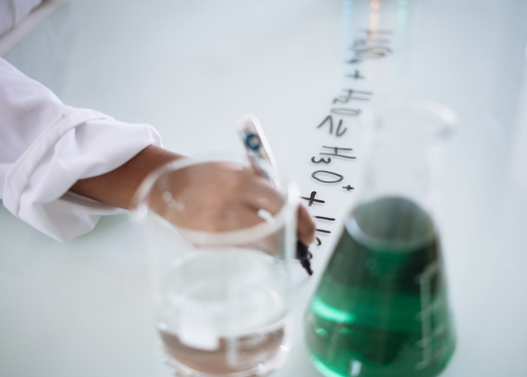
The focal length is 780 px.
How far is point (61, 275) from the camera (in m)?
0.558
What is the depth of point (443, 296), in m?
0.434
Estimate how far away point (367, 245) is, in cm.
42.4
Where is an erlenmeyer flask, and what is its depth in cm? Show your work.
Pixel: (388, 258)
Edges: (371, 376), (413, 100)
Size in the image = sqrt((413 - 371)^2 + (376 - 100)^2) = 279 px
Real size: about 15.3 cm
Depth = focal length * real size / size in the image = 780 * 15.3 / 279 = 42.8 cm
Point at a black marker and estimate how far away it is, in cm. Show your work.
Pixel: (265, 166)
Edges: (244, 117), (311, 274)
Size in the image = sqrt((311 - 244)^2 + (274 - 117)^2) = 171 px
Real size: about 10.6 cm
Depth = focal length * real size / size in the image = 780 * 10.6 / 171 = 48.4 cm
